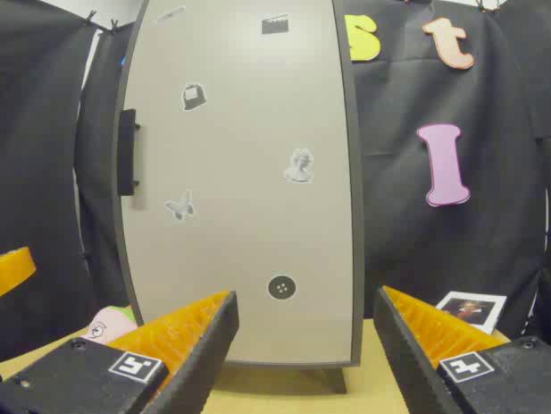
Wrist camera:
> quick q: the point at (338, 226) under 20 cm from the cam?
no
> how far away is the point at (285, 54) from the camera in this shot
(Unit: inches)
Roughly 14.8 in.
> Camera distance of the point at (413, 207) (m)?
Maybe 0.959 m.
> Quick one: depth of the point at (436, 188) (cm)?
Around 92.1 cm.
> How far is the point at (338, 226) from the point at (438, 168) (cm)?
Straight line: 74.1 cm.
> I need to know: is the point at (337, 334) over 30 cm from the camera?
yes
